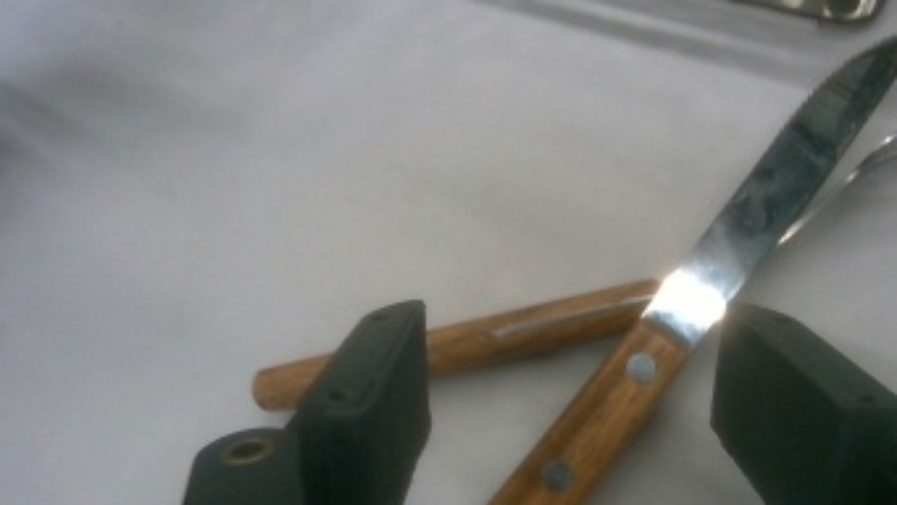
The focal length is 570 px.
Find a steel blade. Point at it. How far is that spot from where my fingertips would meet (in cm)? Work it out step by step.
Where the fingertips would meet: pixel (565, 336), depth ≈ 11.2 cm
Steel blade: pixel (766, 203), depth ≈ 13.0 cm
Forward = object depth − fingertip depth = 13.0 − 11.2 = 1.8 cm
Right of the fingertips ≈ 4.8 cm
Down from the fingertips ≈ -2.9 cm
Distance = √(forward² + right² + down²) = √(1.8² + 4.8² + (-2.9)²) = 5.9 cm
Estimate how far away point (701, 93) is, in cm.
16.9
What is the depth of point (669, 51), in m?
0.179
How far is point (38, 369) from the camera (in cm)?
16.9
